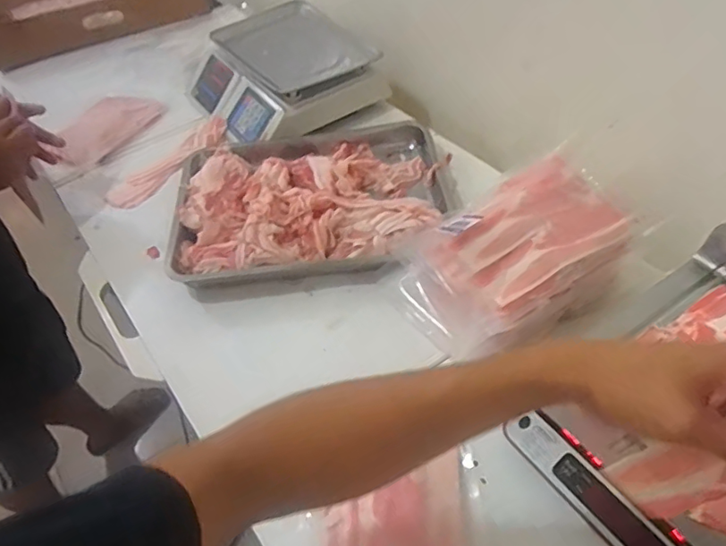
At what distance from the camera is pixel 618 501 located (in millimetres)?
526

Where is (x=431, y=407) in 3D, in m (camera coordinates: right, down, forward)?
(0.046, 0.091, 0.364)

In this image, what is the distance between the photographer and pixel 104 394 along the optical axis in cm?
181.3

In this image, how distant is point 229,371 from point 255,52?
73.6 centimetres

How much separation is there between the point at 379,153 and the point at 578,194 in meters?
0.400

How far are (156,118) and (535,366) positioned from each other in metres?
1.057

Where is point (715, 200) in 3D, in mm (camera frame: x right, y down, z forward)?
(478, -98, 743)

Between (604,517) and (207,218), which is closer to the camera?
(604,517)

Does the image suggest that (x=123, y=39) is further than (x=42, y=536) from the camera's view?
Yes

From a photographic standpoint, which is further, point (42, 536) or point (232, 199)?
point (232, 199)

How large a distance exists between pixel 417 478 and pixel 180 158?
75.3cm

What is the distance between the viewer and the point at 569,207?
71.2 centimetres

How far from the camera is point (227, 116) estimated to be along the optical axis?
1090 mm

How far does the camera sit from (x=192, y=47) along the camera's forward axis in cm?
129.0

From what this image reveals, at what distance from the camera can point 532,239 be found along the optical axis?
0.678 metres

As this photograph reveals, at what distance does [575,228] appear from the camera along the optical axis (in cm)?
69.5

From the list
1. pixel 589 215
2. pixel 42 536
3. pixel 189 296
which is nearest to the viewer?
pixel 42 536

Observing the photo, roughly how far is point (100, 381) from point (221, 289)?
1277 millimetres

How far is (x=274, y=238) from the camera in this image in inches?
31.74

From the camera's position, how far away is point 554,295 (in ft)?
2.199

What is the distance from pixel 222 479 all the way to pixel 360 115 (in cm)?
84.5

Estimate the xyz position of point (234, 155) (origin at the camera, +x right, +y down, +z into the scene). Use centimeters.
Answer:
(-23.3, -21.3, 97.6)

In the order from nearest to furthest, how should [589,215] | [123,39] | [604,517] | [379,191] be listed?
1. [604,517]
2. [589,215]
3. [379,191]
4. [123,39]
